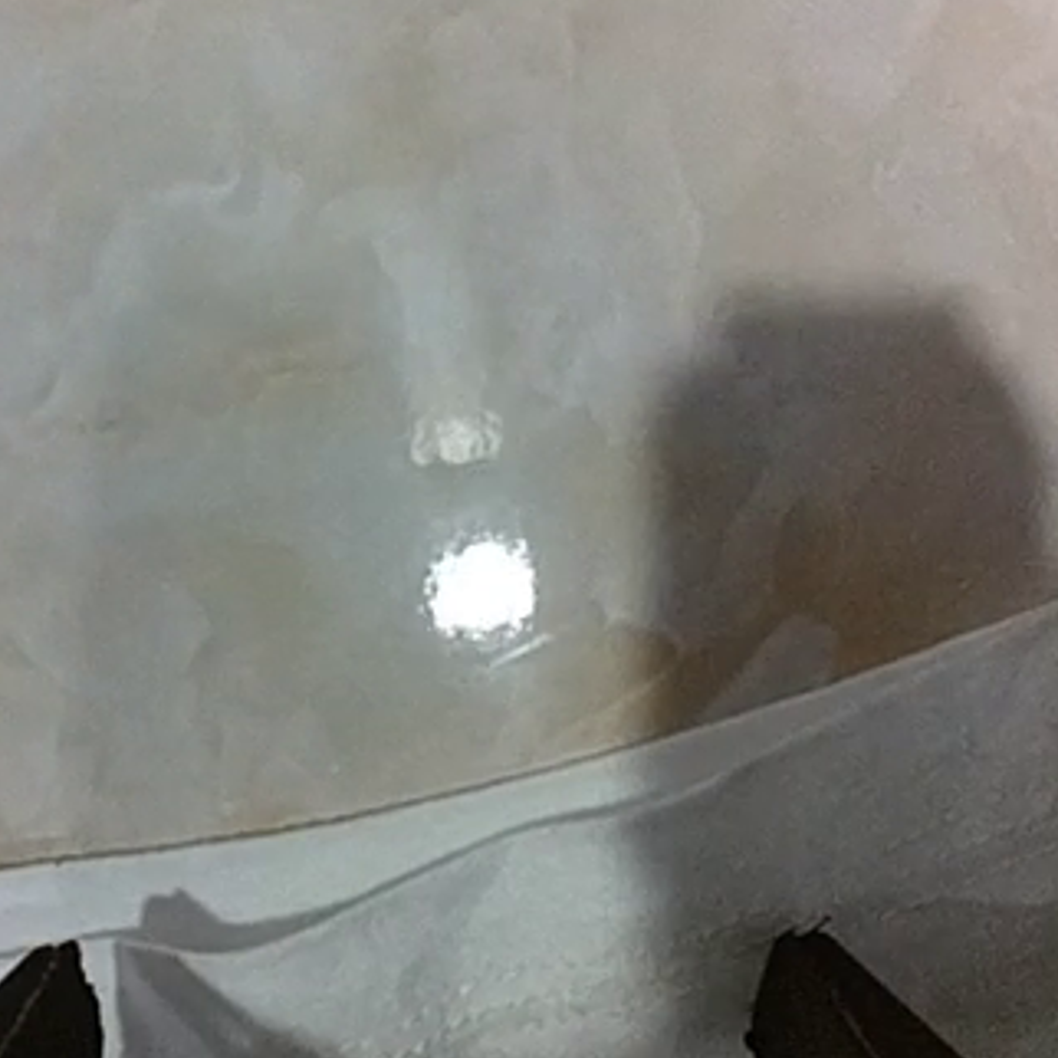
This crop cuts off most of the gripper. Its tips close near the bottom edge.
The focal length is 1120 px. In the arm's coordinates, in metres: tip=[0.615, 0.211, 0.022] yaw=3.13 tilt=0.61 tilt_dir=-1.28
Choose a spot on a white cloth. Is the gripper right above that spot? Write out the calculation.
White cloth: at (464, 1007)
Going straight down, the gripper lands at: (449, 973)
Offset right in the picture ≈ 0.001 m
Offset up in the picture ≈ -0.004 m
Picture right, in the arm's axes = (cos(yaw), sin(yaw)) = (cos(3.13), sin(3.13)) = (-1.000, 0.012)
Picture up, in the arm's axes = (-sin(yaw), cos(yaw)) = (-0.012, -1.000)
Move = offset right × picture right + offset up × picture up = 0.001 × (-1.000, 0.012) + (-0.004) × (-0.012, -1.000) = (-0.001, 0.004) m
Target = tip + move = (0.615, 0.211) + (-0.001, 0.004) = (0.614, 0.215) m
Distance to move = √((-0.001)² + 0.004²) = 0.004 m
Lined up (within 0.02 m)? 0.004 < 0.02, so yes
